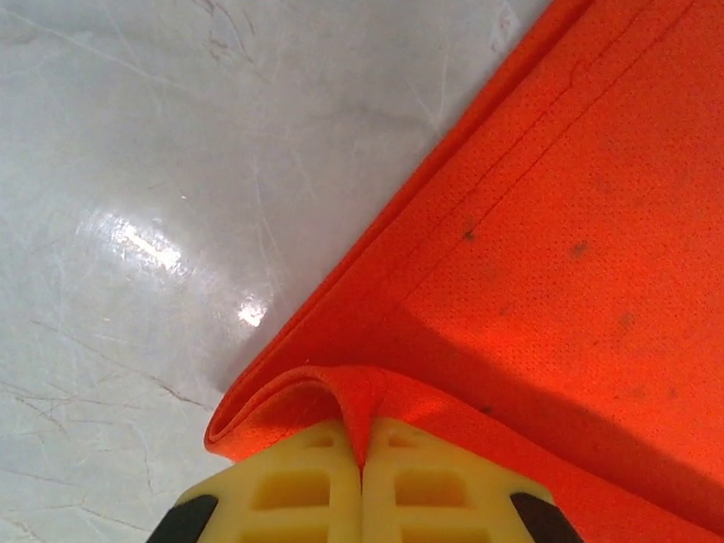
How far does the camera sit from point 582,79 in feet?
0.290

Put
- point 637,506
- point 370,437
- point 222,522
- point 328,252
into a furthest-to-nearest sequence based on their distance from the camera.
point 637,506, point 328,252, point 370,437, point 222,522

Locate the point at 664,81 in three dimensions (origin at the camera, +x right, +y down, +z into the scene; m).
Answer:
(0.059, -0.037, 0.089)

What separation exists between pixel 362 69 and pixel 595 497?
12.8 cm

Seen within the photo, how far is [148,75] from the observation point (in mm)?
85

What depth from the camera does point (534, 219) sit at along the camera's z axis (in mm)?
99

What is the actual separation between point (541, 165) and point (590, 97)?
0.050 ft

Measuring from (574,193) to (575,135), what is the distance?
0.012m

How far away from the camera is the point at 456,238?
10.0 cm

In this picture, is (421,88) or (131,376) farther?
(131,376)

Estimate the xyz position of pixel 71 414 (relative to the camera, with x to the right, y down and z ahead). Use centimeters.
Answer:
(-7.4, 3.7, 11.8)

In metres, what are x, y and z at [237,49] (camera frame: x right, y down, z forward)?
(-0.023, -0.040, 0.084)

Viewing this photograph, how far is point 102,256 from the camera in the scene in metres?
0.099

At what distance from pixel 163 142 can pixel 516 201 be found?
72mm

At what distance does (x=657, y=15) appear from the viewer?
84mm

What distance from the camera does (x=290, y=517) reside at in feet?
0.193

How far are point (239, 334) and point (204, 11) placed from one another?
0.221 feet

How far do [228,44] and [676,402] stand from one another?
139 mm

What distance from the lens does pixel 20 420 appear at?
0.118 metres

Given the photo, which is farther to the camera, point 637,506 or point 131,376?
point 637,506

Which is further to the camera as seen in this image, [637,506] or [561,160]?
[637,506]

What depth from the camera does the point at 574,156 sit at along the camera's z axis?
9.4 centimetres

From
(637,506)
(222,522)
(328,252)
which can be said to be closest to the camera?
(222,522)
